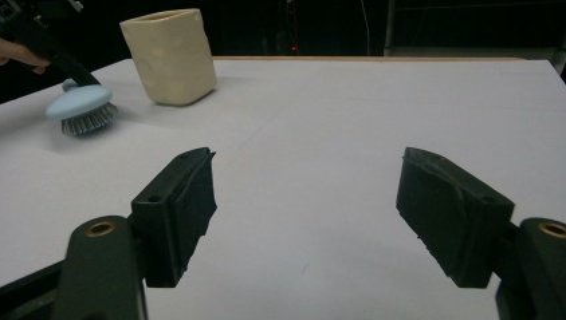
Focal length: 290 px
Q1. brush visible? (Y/N)
A1. Y

Q2. Tell me the distance from the camera to the cup. (Unit: cm) Just the number. If something is missing from the image, reply 'not visible'.
A2. 34.6

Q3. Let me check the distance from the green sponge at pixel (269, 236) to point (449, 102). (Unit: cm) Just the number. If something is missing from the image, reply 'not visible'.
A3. not visible

